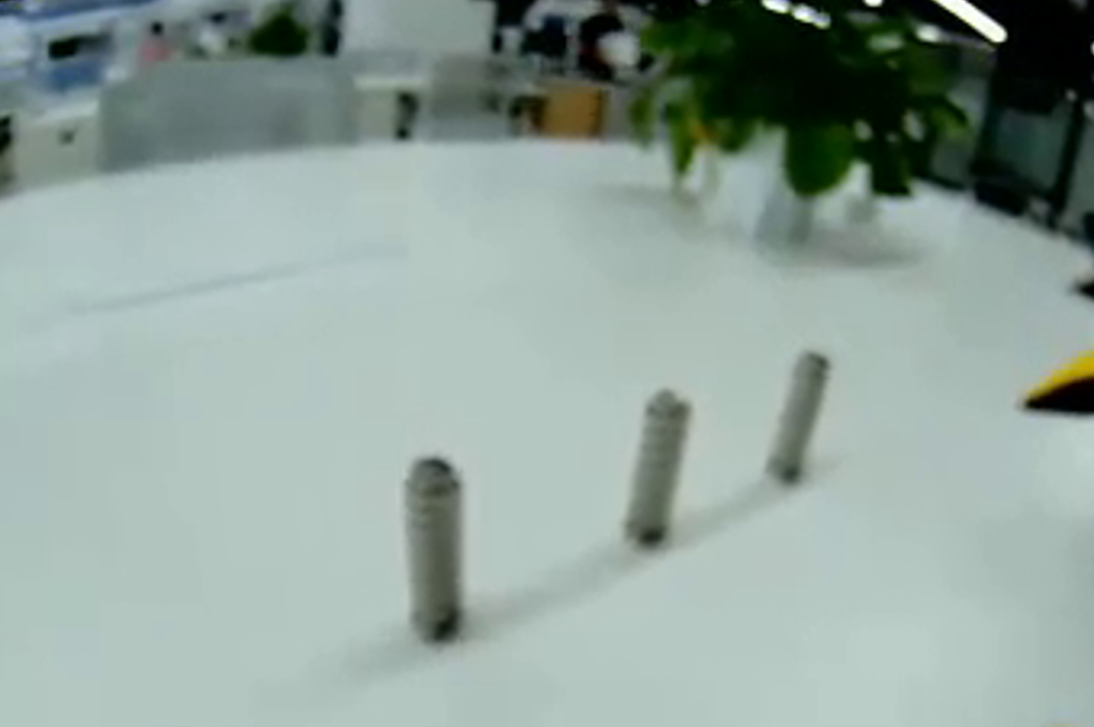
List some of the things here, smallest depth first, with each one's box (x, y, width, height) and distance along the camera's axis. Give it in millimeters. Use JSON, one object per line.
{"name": "gray metal cylinder", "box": [405, 457, 58, 183], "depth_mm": 165}
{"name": "gray metal cylinder", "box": [624, 389, 68, 158], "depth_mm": 240}
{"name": "gray metal cylinder", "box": [769, 351, 61, 132], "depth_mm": 277}
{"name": "green potted plant", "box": [248, 3, 64, 55], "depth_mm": 2230}

